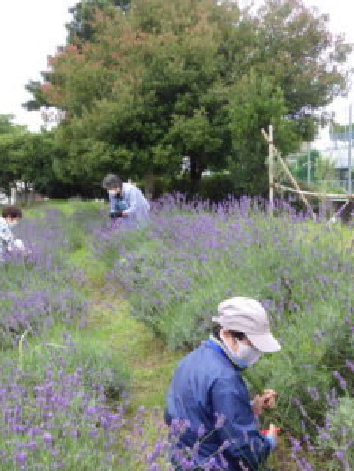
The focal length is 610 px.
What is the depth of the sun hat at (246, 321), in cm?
236.0
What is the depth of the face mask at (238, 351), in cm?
235.0
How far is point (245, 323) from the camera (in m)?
2.29
